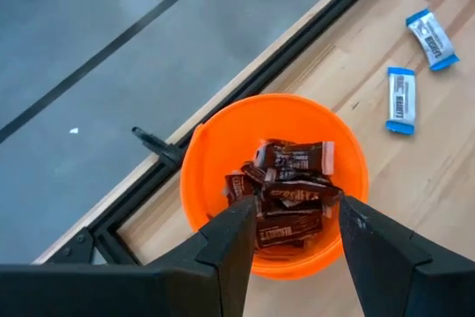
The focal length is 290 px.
Operator: Is the gripper located left or right of the orange cup in the camera view?
Robot: right
Operator: what move in the camera's directions, left/right, up/down and forward/back, gets the orange cup at (274,115) to where the dark brown candy at (281,230) is? (in centimeters)
Robot: 0.8 centimetres right, 11.0 centimetres down, 1.5 centimetres forward
